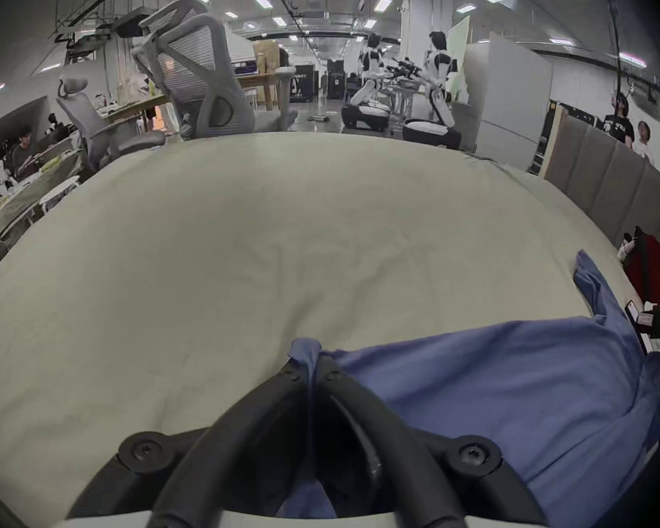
> Tell me how far into the scene the spot at column 158, row 372 sits, measured from the camera. Give it in m. Number only.
0.14
> Compute the depth of the spot at column 178, row 349 in camera coordinates. Give it in m. Number only.
0.16
> Which one is less deep in the scene, the spot at column 400, row 296 or the spot at column 458, row 226?
spot at column 400, row 296
> how far away is the spot at column 273, row 135 from the camera in this shot
Give it in m. Number only.
0.69
> depth check: the spot at column 168, row 398 vs the spot at column 131, row 199, which is farther
spot at column 131, row 199
